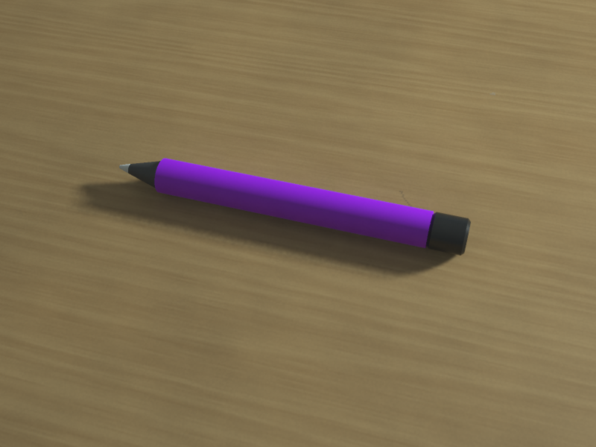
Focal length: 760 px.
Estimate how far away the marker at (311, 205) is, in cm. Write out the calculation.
Real size ≈ 12.5 cm
Endpoints: (119, 167), (467, 237)
Size in pixels = √((467 − 119)² + (237 − 167)²) = 355 px
Depth = focal length × real size ÷ size in pixels = 760 × 12.5 ÷ 355 = 26.8 cm
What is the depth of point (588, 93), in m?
0.29
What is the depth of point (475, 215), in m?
0.26
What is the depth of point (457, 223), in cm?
24.2
